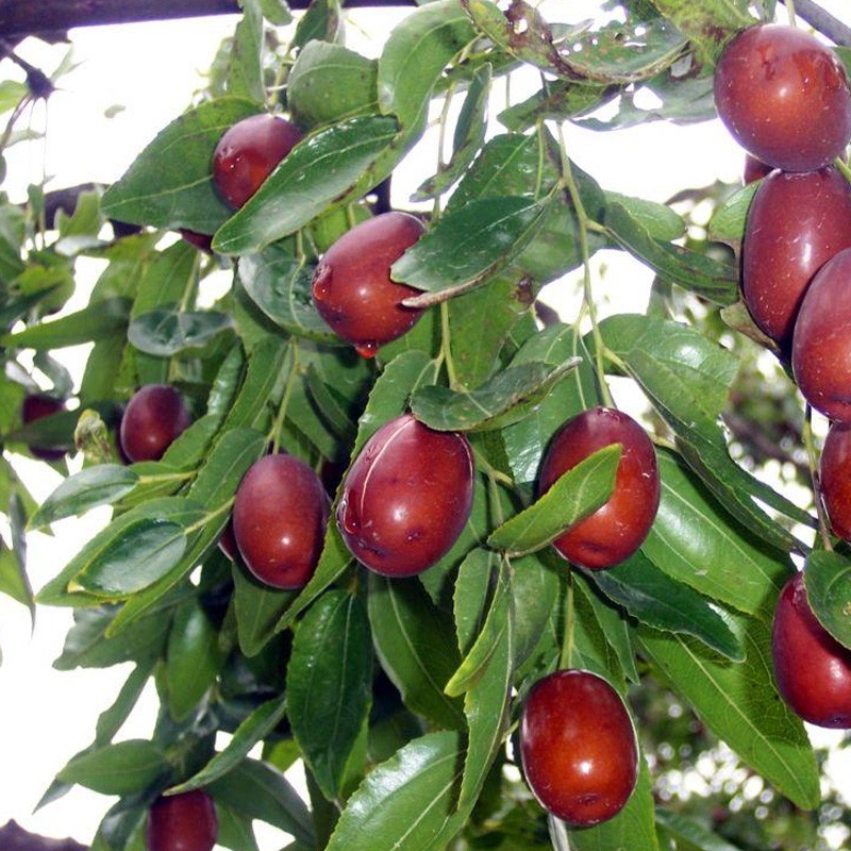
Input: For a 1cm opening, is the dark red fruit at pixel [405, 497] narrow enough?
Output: No
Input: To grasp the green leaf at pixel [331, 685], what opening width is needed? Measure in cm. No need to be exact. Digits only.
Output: 2
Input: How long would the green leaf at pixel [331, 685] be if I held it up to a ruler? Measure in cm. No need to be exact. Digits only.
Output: 5
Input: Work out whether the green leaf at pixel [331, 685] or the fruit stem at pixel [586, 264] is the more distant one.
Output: green leaf
